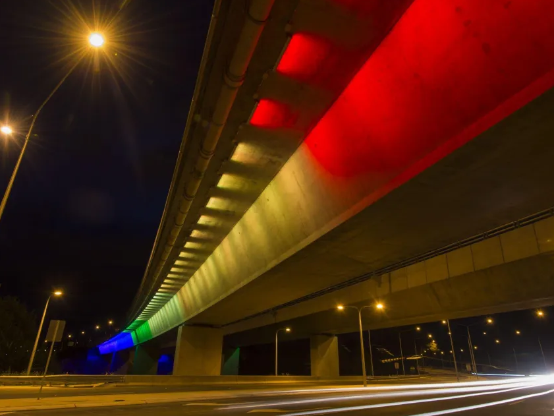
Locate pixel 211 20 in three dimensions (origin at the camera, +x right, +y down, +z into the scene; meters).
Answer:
(-1.16, -3.32, 6.24)

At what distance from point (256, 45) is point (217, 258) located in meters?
15.4

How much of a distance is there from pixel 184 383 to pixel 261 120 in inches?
969

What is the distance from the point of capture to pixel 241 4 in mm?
5956

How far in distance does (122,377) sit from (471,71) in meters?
29.4

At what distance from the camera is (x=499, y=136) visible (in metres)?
6.02

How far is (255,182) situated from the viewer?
1251cm

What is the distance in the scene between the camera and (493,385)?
130 feet

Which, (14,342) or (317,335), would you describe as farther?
(14,342)

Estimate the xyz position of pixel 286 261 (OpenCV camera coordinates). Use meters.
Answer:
(0.35, 1.96, 13.06)

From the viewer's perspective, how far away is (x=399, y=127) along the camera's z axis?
7313 millimetres

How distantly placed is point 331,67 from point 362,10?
137 cm

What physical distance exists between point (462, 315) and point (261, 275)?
19614 millimetres

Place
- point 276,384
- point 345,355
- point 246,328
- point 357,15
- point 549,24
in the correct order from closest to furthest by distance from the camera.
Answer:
point 549,24, point 357,15, point 276,384, point 246,328, point 345,355

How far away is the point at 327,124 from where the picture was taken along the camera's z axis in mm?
9099

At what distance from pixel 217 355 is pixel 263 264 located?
25.0 meters

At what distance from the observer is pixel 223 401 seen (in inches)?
648

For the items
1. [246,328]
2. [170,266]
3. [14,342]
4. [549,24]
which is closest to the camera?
[549,24]

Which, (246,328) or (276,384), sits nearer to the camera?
(276,384)

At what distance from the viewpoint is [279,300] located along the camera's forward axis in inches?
861

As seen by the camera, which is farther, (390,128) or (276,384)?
(276,384)

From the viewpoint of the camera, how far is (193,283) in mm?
27218

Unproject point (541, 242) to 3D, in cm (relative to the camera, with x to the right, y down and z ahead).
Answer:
(1014, 134, 1372)
